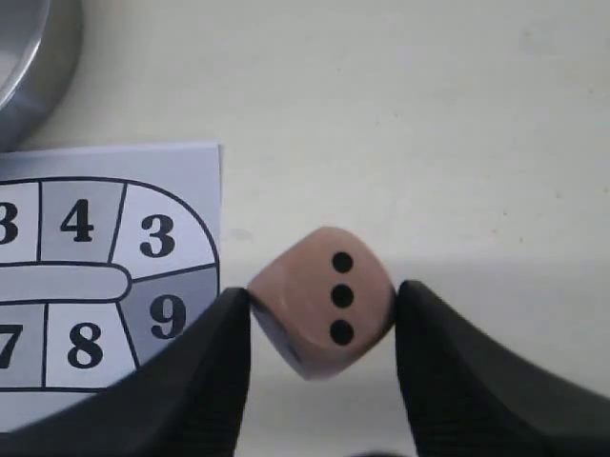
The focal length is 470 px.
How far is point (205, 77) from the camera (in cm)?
25.6
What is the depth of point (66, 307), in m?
0.25
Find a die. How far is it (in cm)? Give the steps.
Location: (322, 299)
Edge pixels: (287, 250), (364, 354)
Apparent span = sqrt((364 - 287)^2 + (354 - 250)^2) = 129 px
True span: about 3.0 cm
Depth = focal length * true span / apparent span = 470 * 3.0 / 129 = 10.9 cm
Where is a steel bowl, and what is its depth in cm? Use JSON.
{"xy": [41, 30], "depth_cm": 22.1}
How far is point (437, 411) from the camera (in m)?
0.09
